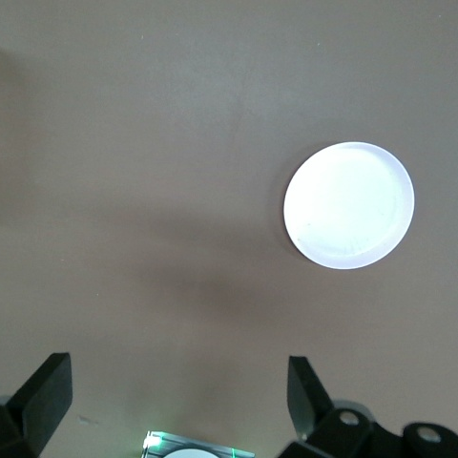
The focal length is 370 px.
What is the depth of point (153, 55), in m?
0.51
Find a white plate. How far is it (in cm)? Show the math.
Position in the image: (350, 197)
Endpoints: (284, 205), (413, 205)
Apparent size = 413 - 284 = 129 px
Real size: about 18.7 cm
Distance from the camera = focal length * real size / apparent size = 370 * 18.7 / 129 = 53.6 cm
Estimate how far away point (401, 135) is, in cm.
52.2
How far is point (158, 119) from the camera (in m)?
0.53
